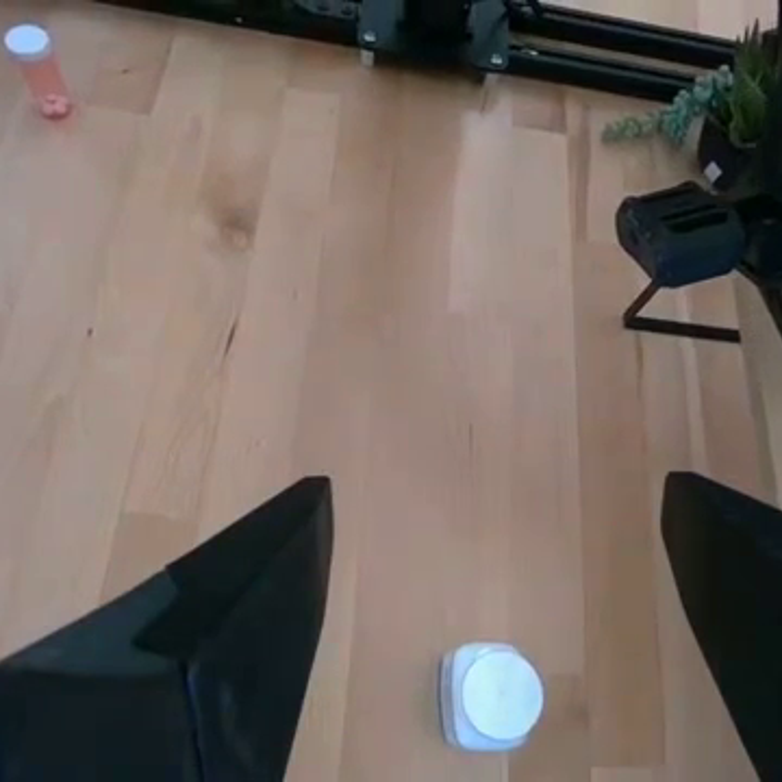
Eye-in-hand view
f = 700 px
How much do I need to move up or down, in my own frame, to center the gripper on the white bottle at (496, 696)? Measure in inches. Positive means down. +7.7
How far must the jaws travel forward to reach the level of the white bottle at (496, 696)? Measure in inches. 6.1
